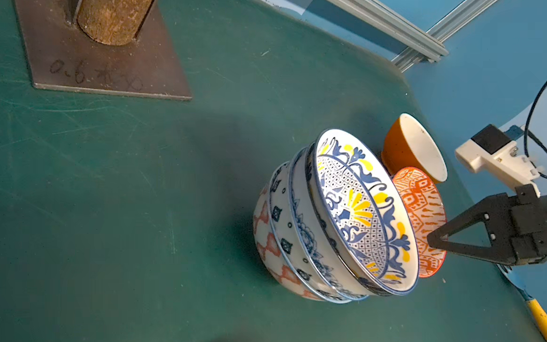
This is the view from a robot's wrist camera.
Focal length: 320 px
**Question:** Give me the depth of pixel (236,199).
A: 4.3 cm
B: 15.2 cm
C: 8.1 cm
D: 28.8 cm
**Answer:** D

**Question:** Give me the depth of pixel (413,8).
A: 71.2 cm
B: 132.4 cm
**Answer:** A

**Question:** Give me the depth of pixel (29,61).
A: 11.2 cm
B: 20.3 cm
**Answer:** B

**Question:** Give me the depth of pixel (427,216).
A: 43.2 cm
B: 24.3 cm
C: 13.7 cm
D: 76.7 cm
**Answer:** A

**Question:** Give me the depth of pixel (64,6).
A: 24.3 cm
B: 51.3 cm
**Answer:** A

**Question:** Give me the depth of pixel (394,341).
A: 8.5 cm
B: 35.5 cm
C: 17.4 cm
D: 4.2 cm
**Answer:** B

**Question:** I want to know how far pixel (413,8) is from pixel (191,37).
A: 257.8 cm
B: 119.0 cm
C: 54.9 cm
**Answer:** C

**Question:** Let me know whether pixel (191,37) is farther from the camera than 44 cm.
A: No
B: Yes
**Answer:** A

